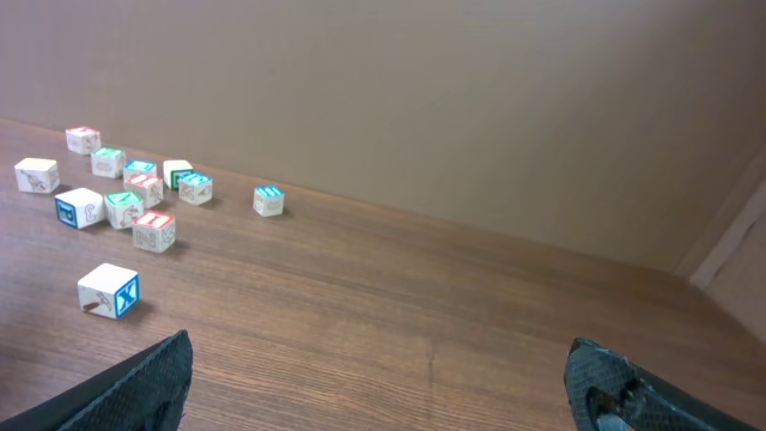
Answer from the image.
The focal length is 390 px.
Query: Say whether the arm needs to shift left or right to align with the pale cube at x=110, y=286. Answer in a sentence.
Result: Measured against the claw, the pale cube at x=110, y=286 lies left.
Query: How far to go forward till I'm level with the pale cube at x=110, y=286? Roughly is fine. Answer in a sentence.
Result: In the pointing direction, the distance still to close between the jaws and the pale cube at x=110, y=286 is 180 mm.
